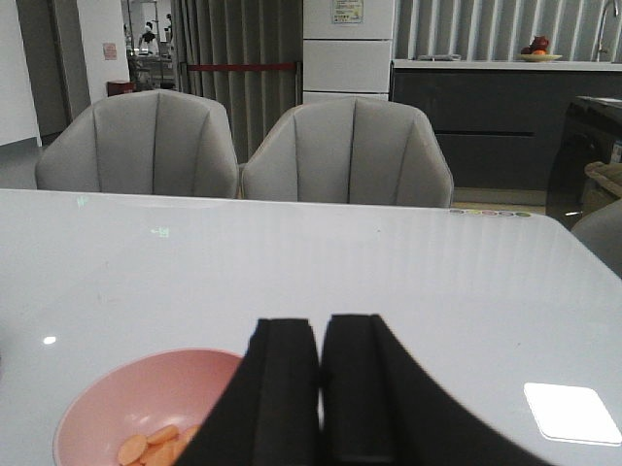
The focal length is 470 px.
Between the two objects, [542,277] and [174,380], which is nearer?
[174,380]

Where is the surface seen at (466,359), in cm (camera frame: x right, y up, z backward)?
(14.2, -12.7, -44.6)

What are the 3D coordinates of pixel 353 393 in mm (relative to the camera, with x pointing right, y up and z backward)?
(7, -32, -89)

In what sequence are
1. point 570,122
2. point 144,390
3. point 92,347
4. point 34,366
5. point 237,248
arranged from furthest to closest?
point 570,122 > point 237,248 > point 92,347 > point 34,366 > point 144,390

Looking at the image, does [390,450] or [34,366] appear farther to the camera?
[34,366]

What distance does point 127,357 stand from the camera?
44.4 centimetres

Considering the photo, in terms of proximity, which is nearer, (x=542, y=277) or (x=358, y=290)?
(x=358, y=290)

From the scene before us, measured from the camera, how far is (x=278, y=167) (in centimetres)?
111.5

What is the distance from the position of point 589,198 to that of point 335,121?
35.79 inches

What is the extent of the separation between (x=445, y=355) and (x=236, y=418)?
412 millimetres

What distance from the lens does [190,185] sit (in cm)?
117.2

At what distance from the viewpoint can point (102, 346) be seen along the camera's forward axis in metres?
0.462

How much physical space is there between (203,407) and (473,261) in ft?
1.392

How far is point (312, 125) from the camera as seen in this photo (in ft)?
3.762

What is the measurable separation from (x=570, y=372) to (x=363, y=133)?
79.4cm

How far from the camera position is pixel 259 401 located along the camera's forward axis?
81mm

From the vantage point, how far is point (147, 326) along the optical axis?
0.494 m

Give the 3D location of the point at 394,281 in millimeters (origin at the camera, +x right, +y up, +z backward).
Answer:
(99, -72, -593)

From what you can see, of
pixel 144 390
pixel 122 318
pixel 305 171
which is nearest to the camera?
pixel 144 390

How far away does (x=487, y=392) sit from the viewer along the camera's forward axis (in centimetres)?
40.5

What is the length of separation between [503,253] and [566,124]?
1582 millimetres

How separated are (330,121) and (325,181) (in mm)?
144

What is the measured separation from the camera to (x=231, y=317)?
509 mm
